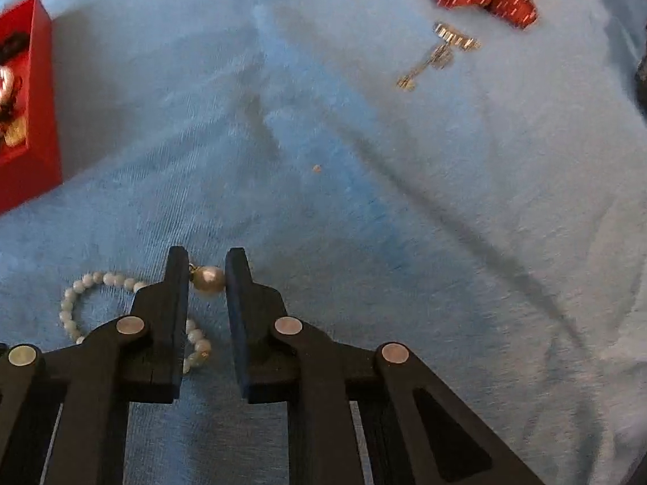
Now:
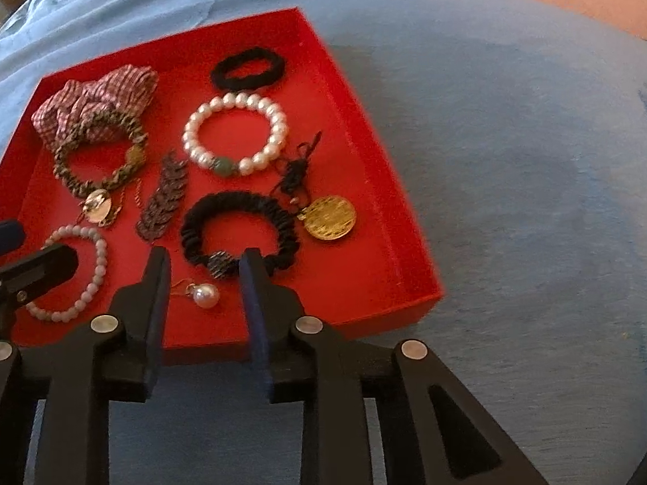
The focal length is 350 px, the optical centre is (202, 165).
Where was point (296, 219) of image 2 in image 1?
[2, 139]
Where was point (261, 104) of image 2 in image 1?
[2, 72]
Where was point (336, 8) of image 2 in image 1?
out of view
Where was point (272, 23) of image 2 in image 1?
[22, 12]
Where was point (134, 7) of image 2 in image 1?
out of view
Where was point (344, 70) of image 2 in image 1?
[67, 28]
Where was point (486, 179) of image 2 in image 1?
[142, 70]
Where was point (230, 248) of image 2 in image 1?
out of view
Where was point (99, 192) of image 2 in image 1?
out of view
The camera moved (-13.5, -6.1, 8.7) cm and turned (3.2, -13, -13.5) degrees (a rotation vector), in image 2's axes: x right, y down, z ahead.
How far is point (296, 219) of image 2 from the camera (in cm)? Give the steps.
In image 1: (2, 139)
Lens distortion: too large to triangulate
Estimated depth ~ 17.3 cm
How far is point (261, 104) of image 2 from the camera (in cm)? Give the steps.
In image 1: (2, 72)
Lens distortion: too large to triangulate
Estimated depth ~ 22.7 cm
